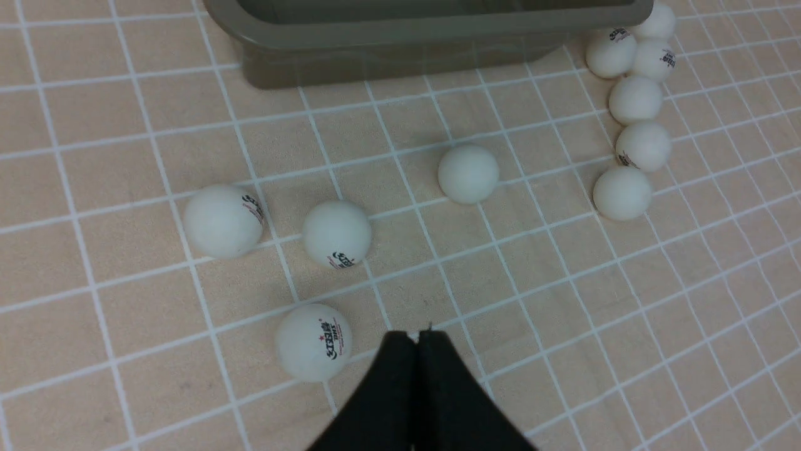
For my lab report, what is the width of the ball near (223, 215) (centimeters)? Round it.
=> 4 cm
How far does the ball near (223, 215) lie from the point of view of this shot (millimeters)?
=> 289 mm
